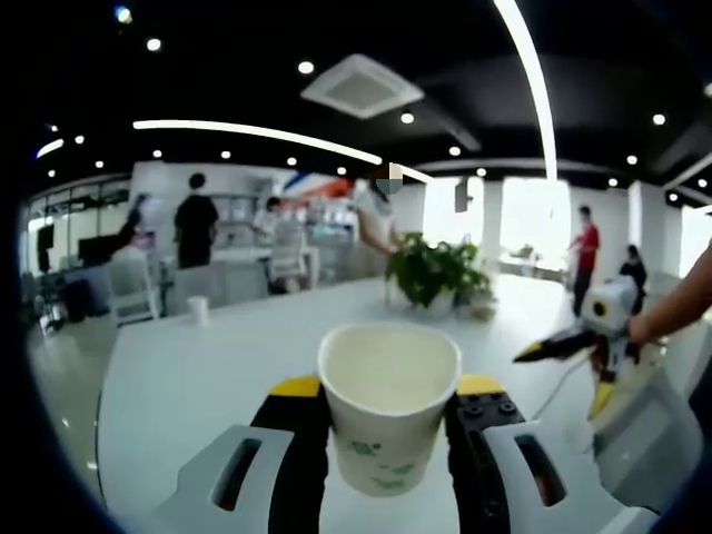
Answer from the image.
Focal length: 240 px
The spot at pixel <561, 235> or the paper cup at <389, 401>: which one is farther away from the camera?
the spot at pixel <561, 235>
